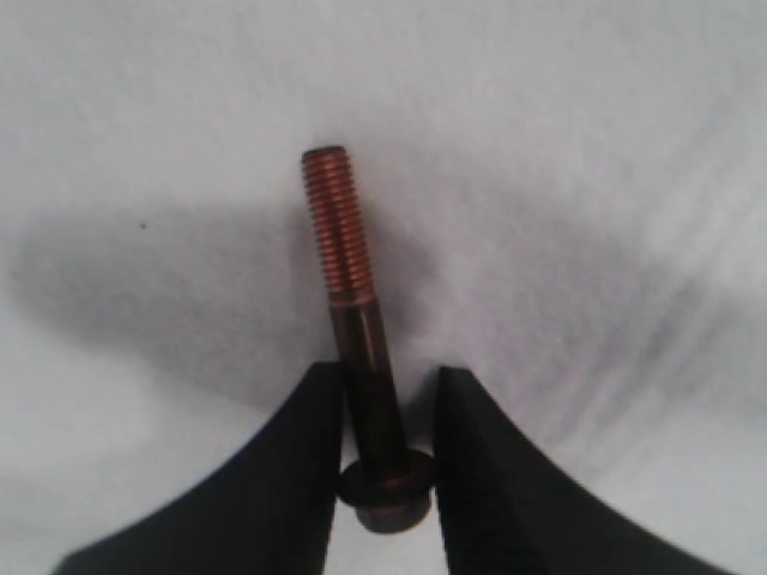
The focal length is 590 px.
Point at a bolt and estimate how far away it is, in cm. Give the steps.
Location: (387, 485)
Endpoints: (349, 160), (392, 532)
Size in pixels = √((392 - 349)² + (532 - 160)²) = 374 px
Actual size ≈ 7.1 cm
Distance = focal length × actual size / size in pixels = 590 × 7.1 / 374 = 11.2 cm
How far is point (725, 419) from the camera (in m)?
0.12
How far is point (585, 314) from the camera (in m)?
0.12
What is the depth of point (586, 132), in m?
0.11
